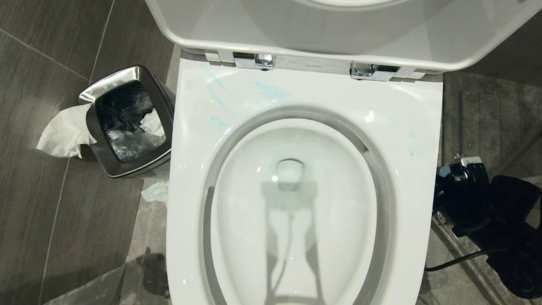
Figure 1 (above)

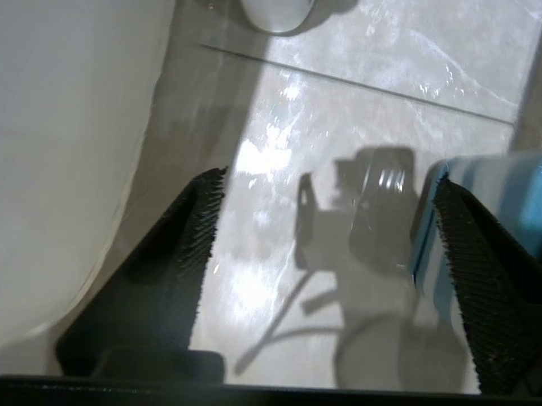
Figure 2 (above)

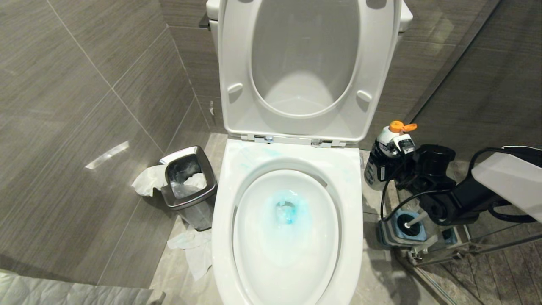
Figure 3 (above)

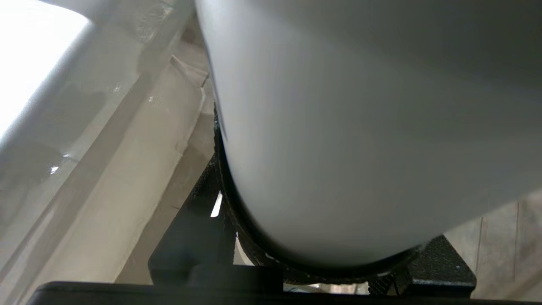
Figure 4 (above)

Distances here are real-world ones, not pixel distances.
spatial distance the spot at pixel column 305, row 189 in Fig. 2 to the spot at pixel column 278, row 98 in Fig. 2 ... 8cm
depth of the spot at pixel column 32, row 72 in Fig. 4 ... 8cm
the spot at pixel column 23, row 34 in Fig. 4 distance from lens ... 8cm
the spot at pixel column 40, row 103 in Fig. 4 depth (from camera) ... 8cm
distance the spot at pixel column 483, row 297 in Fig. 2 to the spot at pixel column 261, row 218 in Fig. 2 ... 23cm
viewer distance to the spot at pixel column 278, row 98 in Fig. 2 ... 30cm
